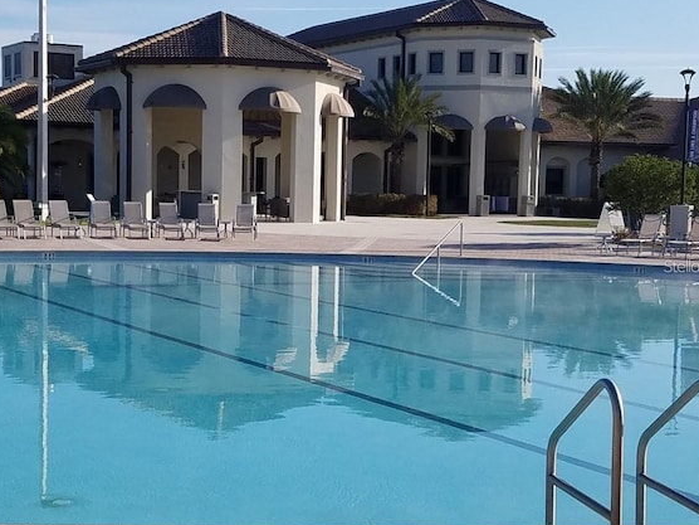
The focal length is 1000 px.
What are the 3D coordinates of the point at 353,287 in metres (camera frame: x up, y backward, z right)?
(-0.48, -19.02, 0.08)

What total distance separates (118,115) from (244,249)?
1374 centimetres

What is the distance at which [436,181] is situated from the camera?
4948 cm

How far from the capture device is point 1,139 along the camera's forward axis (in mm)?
33231

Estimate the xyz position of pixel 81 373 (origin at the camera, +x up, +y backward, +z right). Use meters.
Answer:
(-1.22, -11.00, -2.96)

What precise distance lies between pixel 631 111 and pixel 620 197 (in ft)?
67.8

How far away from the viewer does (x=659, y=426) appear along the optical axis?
523 centimetres

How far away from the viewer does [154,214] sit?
1402 inches

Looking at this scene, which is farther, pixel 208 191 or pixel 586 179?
pixel 586 179

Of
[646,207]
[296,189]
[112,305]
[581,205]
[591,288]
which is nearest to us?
[112,305]

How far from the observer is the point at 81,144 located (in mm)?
41833

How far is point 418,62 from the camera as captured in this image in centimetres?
4630

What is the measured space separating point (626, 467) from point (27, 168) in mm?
30867

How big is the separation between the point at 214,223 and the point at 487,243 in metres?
7.50

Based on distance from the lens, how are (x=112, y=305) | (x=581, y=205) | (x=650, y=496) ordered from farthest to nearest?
(x=581, y=205)
(x=112, y=305)
(x=650, y=496)

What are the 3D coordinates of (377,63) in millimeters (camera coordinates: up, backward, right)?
(9646, -48679, 1373)

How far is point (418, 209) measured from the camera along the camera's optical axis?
44.4 meters

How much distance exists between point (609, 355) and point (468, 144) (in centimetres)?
3685

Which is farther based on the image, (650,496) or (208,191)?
(208,191)

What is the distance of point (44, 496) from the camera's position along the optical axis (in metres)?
6.95

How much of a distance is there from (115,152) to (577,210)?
2224 centimetres

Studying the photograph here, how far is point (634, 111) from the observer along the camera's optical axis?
157ft

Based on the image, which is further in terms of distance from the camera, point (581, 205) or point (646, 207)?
point (581, 205)
